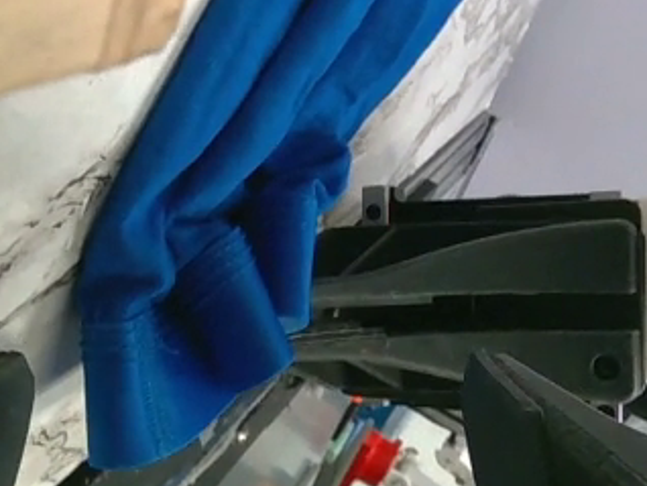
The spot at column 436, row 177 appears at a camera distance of 62.6 cm.
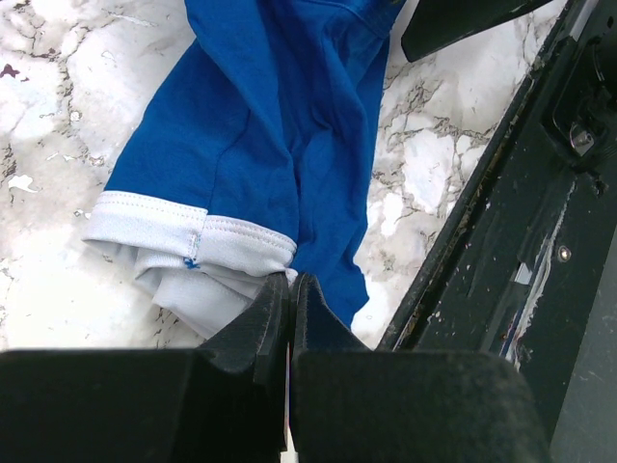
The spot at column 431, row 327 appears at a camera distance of 22.4 cm.
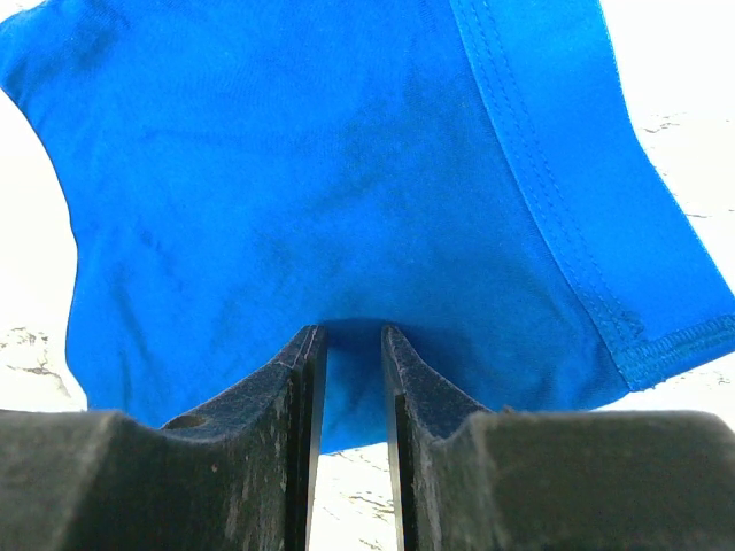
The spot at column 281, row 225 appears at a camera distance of 14.6 cm.
